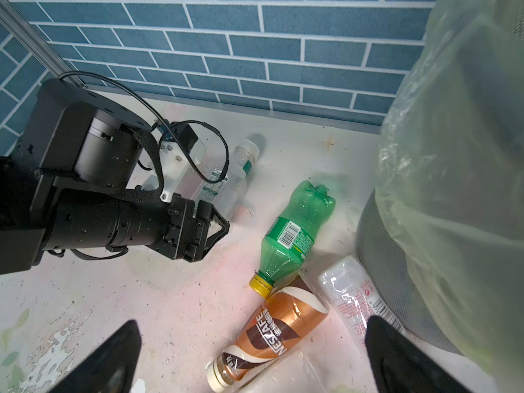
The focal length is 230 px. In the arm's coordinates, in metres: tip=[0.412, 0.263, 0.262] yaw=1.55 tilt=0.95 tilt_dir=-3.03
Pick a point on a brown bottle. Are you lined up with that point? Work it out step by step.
Brown bottle: pixel (274, 331)
Going straight down, the gripper lands at: (279, 326)
Error right in the picture ≈ -0.007 m
Error up in the picture ≈ -0.004 m
Picture right, in the arm's axes = (cos(yaw), sin(yaw)) = (cos(1.55), sin(1.55)) = (0.021, 1.000)
Picture up, in the arm's axes = (-sin(yaw), cos(yaw)) = (-1.000, 0.021)
Move = error right · picture right + error up · picture up = -0.007 · (0.021, 1.000) + (-0.004) · (-1.000, 0.021) = (0.004, -0.007) m
New position = tip + move = (0.412, 0.263) + (0.004, -0.007) = (0.416, 0.256) m
Length of the move = √(0.004² + (-0.007)²) = 0.008 m
Lined up (within 0.02 m)? 0.008 < 0.02, so yes
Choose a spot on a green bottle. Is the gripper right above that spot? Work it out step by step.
Green bottle: pixel (296, 229)
Going straight down, the gripper lands at: (279, 326)
Error right in the picture ≈ 0.030 m
Error up in the picture ≈ 0.105 m
Picture right, in the arm's axes = (cos(yaw), sin(yaw)) = (cos(1.55), sin(1.55)) = (0.021, 1.000)
Picture up, in the arm's axes = (-sin(yaw), cos(yaw)) = (-1.000, 0.021)
Move = error right · picture right + error up · picture up = 0.030 · (0.021, 1.000) + 0.105 · (-1.000, 0.021) = (-0.104, 0.032) m
New position = tip + move = (0.412, 0.263) + (-0.104, 0.032) = (0.308, 0.295) m
Length of the move = √((-0.104)² + 0.032²) = 0.109 m
Lined up (within 0.02 m)? 0.109 ≥ 0.02, so no
